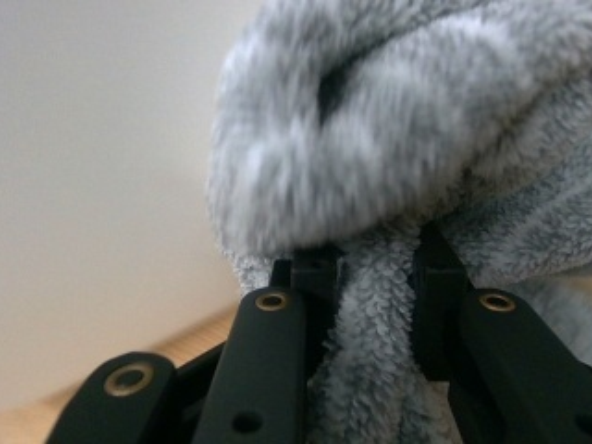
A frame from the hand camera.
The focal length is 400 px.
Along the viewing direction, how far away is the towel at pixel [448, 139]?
7.3 cm
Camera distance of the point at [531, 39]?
7.0 cm
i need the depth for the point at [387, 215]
8.3 cm
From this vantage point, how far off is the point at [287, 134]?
7.4 cm
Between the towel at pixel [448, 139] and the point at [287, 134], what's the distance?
3.0 cm
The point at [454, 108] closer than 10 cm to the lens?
yes
